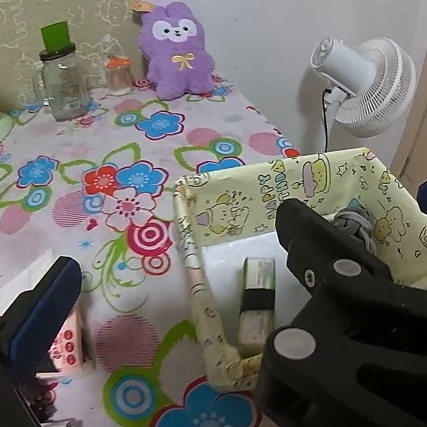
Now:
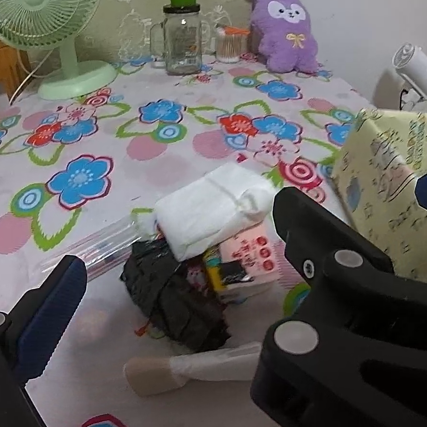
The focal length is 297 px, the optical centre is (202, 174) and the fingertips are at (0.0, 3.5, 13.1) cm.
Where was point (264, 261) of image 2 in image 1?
[68, 355]
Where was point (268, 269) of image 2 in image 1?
[70, 363]
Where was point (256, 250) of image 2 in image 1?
[63, 343]
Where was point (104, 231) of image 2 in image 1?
out of view
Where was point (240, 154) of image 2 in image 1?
[92, 219]
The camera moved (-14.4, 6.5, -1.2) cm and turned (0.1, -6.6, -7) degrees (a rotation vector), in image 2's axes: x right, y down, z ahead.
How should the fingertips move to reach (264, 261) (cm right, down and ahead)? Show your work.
Match in image 1: (68, 355)
Lens distortion: too large to triangulate
Estimated depth ≈ 20.6 cm
Right of the camera ≈ 4.5 cm
Down from the camera ≈ 6.3 cm
From the fingertips = (right, down, depth) - fingertips = (4.5, 6.3, 20.6) - (0.0, 3.5, 13.1) = (4.5, 2.8, 7.5) cm
Would closing now pinch that exact spot? no
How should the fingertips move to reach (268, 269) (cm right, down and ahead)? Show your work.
Match in image 1: (70, 363)
Lens distortion: too large to triangulate
Estimated depth ≈ 20.1 cm
Right of the camera ≈ 4.7 cm
Down from the camera ≈ 6.8 cm
From the fingertips = (right, down, depth) - fingertips = (4.7, 6.8, 20.1) - (0.0, 3.5, 13.1) = (4.7, 3.3, 7.0) cm
Would closing now pinch that exact spot? no
